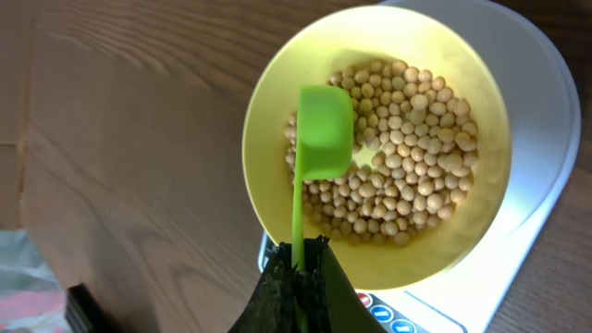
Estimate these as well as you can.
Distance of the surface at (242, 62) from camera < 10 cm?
no
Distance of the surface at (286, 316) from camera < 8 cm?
yes
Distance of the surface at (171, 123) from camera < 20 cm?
no
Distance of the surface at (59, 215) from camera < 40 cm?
no
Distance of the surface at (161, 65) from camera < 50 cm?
yes
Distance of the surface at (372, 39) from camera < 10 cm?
no
